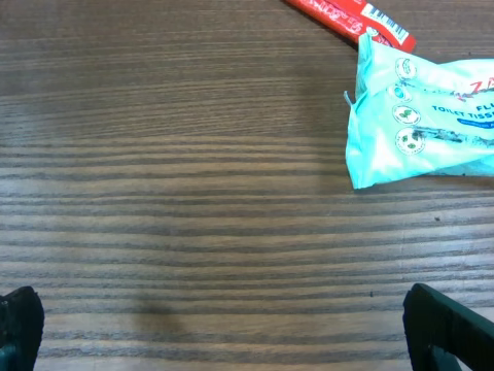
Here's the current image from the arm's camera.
forward reach from the fingertips to the packet near (458, 117) (cm) ... 9.9
the packet near (458, 117) sideways distance from gripper (cm; count right as positive) ... +11.7
distance camera to the red wrapper near (350, 15) (cm) ... 20.5
the packet near (458, 117) offset above or below gripper aim (wrist camera) (cm; positive means up) ... +2.9
Wrist image vertical direction from the tool axis for the red wrapper near (350, 15) ... up
